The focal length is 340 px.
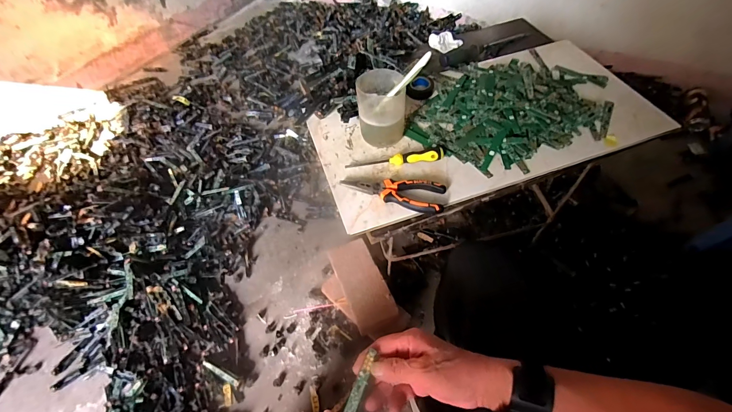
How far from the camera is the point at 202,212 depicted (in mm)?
964

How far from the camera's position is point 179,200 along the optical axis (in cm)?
95.4

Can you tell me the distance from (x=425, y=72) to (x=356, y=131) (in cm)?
21.3

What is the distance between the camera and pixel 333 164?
0.545m

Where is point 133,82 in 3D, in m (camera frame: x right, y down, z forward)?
(-0.907, -0.483, 1.313)

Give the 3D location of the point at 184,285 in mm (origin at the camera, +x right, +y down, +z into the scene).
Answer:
(-453, 198, 838)

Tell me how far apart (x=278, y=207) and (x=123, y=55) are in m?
0.922

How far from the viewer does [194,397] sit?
28.57 inches

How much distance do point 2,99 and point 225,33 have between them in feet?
2.637

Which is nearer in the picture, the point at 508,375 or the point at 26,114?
the point at 508,375

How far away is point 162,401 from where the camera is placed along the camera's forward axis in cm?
71.8

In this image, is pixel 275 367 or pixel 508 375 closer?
pixel 508 375

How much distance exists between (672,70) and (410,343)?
1.270 meters

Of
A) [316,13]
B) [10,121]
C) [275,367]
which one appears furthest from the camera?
[316,13]

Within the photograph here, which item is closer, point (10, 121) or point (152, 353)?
point (152, 353)

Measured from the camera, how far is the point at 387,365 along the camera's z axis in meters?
0.352

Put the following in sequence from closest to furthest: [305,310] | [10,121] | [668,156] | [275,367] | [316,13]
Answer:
[275,367]
[305,310]
[668,156]
[10,121]
[316,13]

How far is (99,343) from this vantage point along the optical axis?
31.03 inches

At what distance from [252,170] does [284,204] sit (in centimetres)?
15.6

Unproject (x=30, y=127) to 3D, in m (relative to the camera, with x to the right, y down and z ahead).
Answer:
(-1.139, -0.267, 1.141)

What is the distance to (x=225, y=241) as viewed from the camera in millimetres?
950

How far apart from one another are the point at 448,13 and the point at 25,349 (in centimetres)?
166.5

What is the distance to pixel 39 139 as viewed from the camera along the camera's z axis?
1.121m
